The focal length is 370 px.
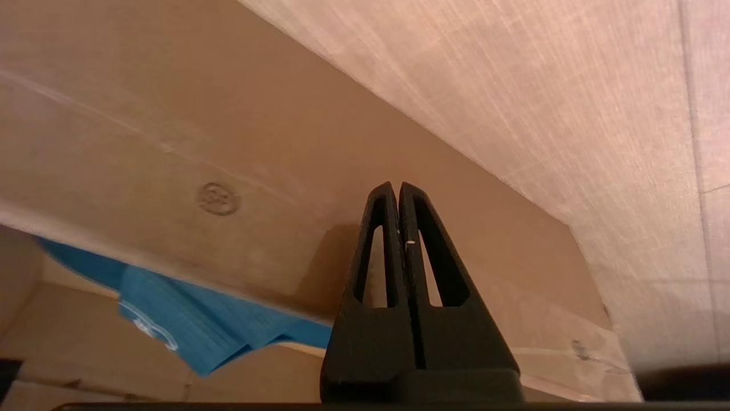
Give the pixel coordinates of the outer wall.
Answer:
[228,143]

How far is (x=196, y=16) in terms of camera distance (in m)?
0.126

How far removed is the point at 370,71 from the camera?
18.0 centimetres

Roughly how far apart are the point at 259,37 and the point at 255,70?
0.068 ft

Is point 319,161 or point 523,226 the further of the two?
point 523,226

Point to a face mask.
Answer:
(188, 322)

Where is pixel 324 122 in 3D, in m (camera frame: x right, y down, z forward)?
(-0.017, -0.034, 0.147)

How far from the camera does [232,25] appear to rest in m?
0.137

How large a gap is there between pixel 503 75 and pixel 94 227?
178mm

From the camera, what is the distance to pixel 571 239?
0.819 feet

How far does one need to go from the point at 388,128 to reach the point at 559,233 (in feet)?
0.477

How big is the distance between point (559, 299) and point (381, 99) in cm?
14.0

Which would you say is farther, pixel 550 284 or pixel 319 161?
pixel 550 284

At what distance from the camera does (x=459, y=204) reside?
0.606 ft

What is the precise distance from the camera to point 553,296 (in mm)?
192

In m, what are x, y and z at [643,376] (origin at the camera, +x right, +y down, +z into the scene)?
(0.355, 0.217, 0.466)

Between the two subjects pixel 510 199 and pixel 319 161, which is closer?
pixel 319 161

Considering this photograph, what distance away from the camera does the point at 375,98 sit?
18.3 centimetres

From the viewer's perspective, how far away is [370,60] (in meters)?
0.177
